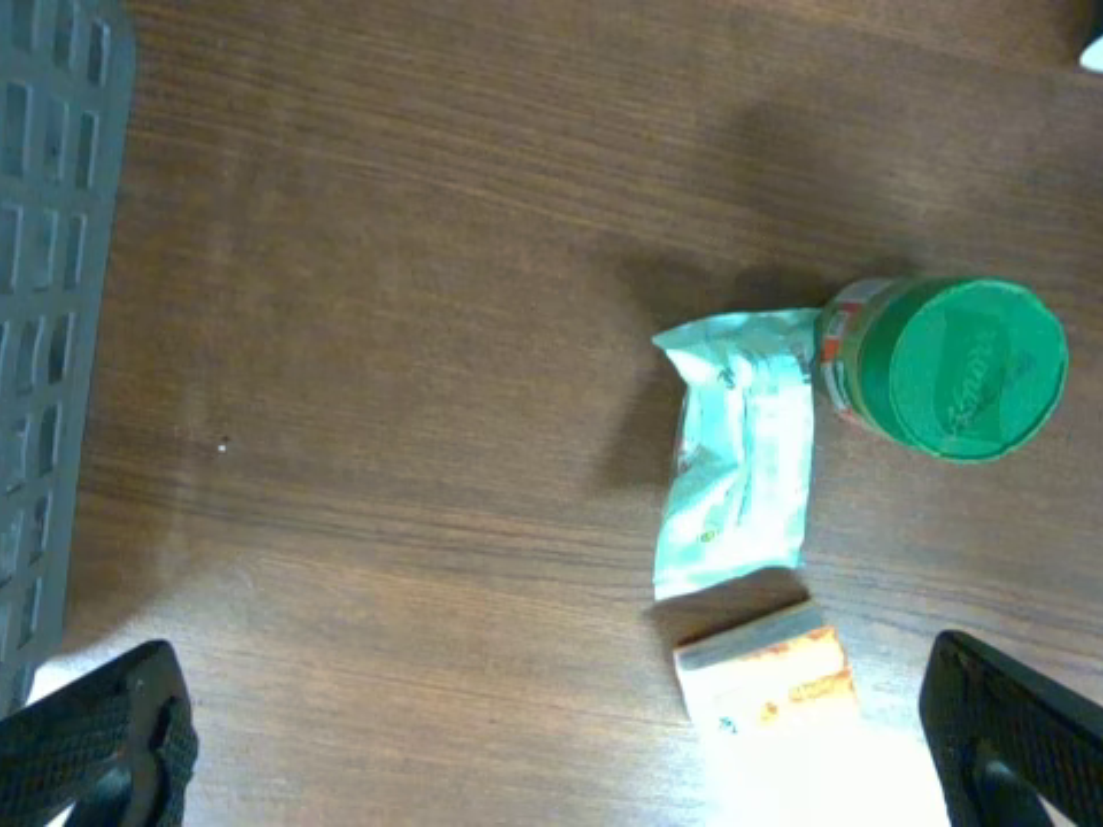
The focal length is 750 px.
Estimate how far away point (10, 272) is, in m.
0.253
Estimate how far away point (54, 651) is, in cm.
35.4
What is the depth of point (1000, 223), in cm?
34.1
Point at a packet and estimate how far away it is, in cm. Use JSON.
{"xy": [738, 354], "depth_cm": 29.7}
